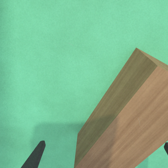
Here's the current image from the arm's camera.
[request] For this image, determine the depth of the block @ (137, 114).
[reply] Looks like 7.6 cm.
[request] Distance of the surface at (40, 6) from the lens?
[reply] It's about 8.3 cm away.
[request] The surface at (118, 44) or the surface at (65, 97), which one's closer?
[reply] The surface at (118, 44) is nearer.
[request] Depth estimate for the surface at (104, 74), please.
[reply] Somewhere near 10.3 cm.
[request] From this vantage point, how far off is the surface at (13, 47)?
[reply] Roughly 9.6 cm.
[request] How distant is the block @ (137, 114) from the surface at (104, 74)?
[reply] Around 4.0 cm.
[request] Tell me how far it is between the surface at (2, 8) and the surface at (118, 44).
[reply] Just about 7.8 cm.
